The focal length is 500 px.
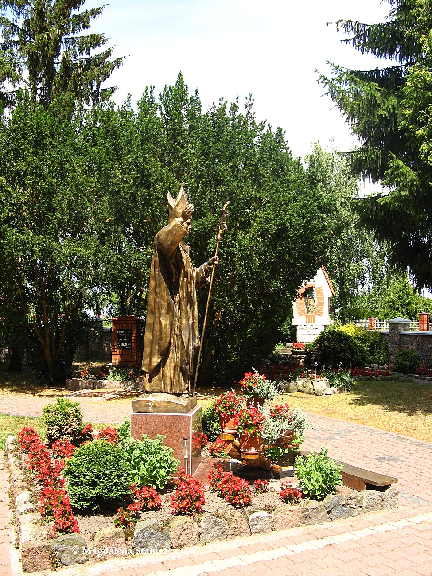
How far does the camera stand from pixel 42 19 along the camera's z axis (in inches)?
739

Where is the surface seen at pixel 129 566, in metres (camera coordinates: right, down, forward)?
(-0.71, 2.29, 4.16)

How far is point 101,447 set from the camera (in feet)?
17.0

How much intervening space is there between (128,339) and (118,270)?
3969 mm

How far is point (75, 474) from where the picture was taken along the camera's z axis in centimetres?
488

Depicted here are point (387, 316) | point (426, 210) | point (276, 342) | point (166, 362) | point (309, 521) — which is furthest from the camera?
point (387, 316)

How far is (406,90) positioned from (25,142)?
32.8ft

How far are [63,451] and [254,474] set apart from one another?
240 centimetres

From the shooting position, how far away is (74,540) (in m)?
4.16

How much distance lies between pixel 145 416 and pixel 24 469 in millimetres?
1638

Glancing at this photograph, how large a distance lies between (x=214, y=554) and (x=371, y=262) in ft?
93.5

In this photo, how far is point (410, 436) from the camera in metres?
9.44

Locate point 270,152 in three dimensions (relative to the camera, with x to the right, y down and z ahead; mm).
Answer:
(1624, -4014, 14914)

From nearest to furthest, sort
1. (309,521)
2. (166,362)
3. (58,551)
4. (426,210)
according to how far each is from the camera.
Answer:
(58,551)
(309,521)
(166,362)
(426,210)

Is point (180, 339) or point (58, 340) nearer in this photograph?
point (180, 339)

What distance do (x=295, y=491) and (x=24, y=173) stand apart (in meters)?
12.3

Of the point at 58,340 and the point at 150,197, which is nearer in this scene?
the point at 150,197

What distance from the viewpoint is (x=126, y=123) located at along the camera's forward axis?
14328mm

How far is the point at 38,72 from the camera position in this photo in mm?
19172

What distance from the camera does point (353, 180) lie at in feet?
100

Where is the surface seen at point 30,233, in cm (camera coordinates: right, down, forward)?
(-493, -144, 1341)

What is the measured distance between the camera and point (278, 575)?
4.03m
